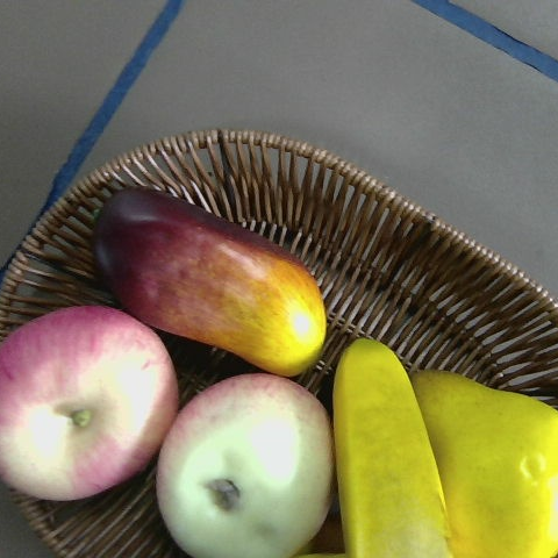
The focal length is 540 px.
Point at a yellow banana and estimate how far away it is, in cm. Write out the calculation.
Pixel: (392, 502)
Opposite edges: (336, 456), (430, 445)
Apparent span = √((430 − 336)² + (456 − 445)²) = 95 px
Physical span ≈ 3.8 cm
Distance = focal length × physical span ÷ apparent span = 540 × 3.8 ÷ 95 = 21.6 cm
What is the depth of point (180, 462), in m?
0.214
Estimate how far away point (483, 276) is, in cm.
24.6
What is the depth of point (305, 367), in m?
0.250
